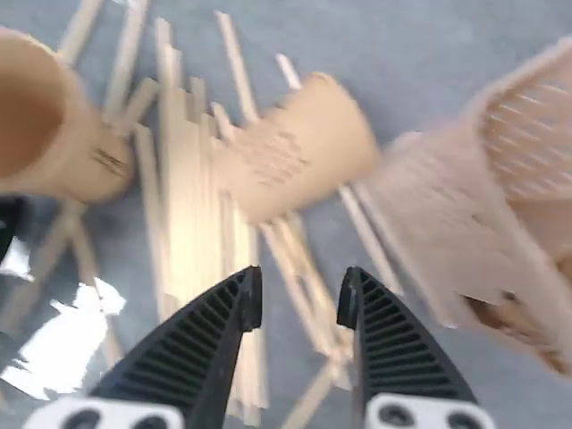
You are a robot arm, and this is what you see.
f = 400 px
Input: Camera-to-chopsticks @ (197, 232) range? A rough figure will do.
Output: 29 cm.
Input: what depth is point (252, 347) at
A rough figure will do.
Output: Maybe 29 cm.
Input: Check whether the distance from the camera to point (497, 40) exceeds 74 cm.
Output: no
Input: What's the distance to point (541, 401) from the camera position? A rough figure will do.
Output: Somewhere near 31 cm.
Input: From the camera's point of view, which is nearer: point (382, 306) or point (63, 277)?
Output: Point (382, 306) is closer.
